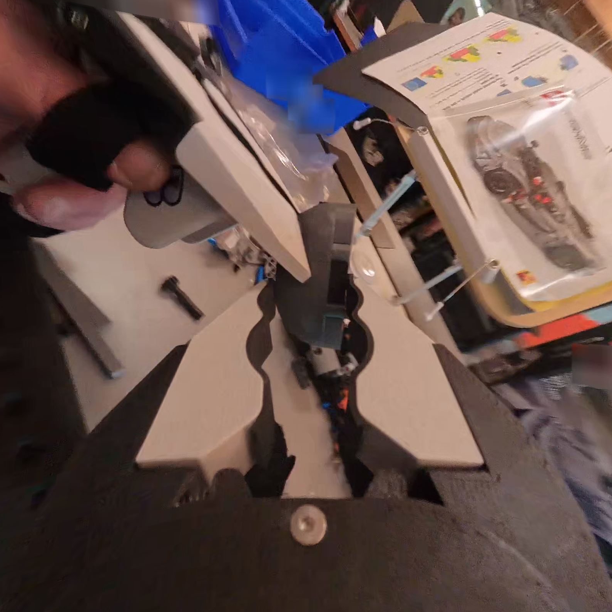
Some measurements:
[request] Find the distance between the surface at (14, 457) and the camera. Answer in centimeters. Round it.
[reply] About 14 centimeters
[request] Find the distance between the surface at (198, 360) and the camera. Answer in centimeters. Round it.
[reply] About 9 centimeters
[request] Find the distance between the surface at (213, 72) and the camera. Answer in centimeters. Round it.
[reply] About 39 centimeters
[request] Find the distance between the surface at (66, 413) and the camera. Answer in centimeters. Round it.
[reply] About 16 centimeters
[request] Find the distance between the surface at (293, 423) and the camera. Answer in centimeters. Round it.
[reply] About 28 centimeters
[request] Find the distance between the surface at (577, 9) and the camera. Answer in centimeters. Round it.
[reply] About 468 centimeters
